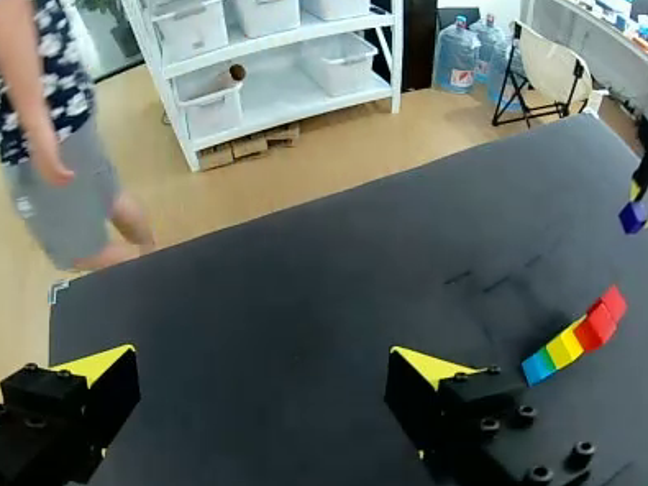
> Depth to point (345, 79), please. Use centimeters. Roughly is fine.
Looks like 154cm.
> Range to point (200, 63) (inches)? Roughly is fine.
Somewhere near 46in.
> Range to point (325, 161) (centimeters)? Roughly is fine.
I'd estimate 157cm.
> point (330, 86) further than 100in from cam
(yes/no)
no
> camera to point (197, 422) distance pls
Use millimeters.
Maybe 311mm.
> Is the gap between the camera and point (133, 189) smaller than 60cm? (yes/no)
no
